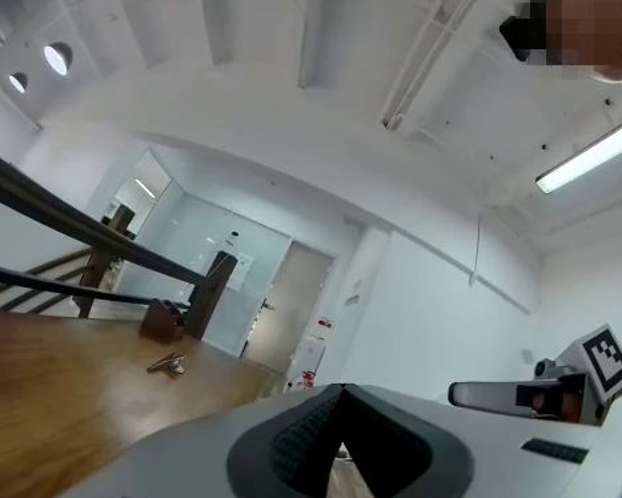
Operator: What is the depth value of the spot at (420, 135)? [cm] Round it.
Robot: Somewhere near 215 cm.
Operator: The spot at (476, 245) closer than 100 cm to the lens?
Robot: No.
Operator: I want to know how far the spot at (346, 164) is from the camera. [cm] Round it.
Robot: Around 200 cm.
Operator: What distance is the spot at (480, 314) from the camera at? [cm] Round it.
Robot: Looks like 171 cm.
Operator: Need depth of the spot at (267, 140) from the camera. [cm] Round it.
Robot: It's roughly 200 cm from the lens.
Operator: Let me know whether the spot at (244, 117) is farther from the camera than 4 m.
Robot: No.
